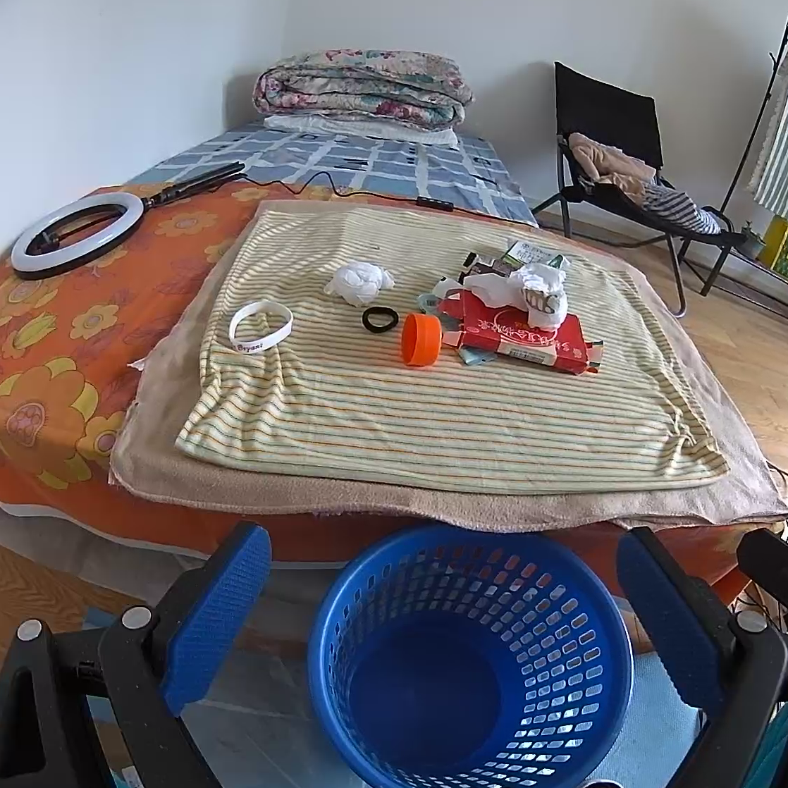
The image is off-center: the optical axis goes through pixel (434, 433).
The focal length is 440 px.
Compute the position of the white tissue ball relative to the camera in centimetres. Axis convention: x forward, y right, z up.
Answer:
(42.3, -8.0, 12.5)
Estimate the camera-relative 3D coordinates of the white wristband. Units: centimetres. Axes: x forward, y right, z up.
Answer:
(37.9, -16.8, 7.4)
